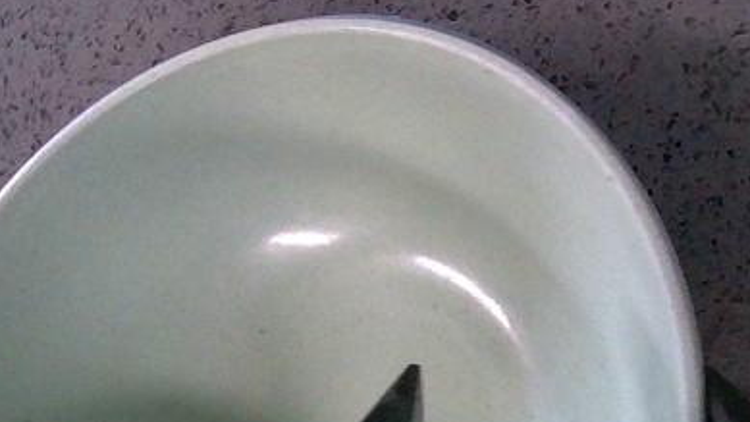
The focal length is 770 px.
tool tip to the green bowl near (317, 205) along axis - 6.6cm
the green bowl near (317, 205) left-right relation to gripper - Left
